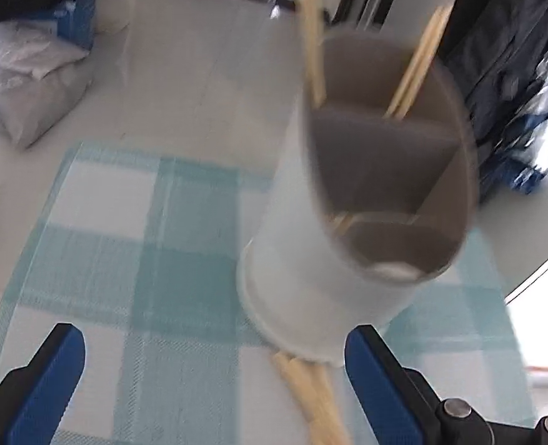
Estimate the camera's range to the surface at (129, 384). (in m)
It's about 0.196 meters away.
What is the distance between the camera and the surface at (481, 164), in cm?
Close to 50.4 centimeters.
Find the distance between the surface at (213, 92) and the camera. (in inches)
48.7 inches, roughly.
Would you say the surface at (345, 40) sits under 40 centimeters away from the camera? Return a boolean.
true
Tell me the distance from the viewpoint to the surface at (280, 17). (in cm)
204.2 centimeters or so.
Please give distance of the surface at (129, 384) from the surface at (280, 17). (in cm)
Roughly 225.8 centimeters.
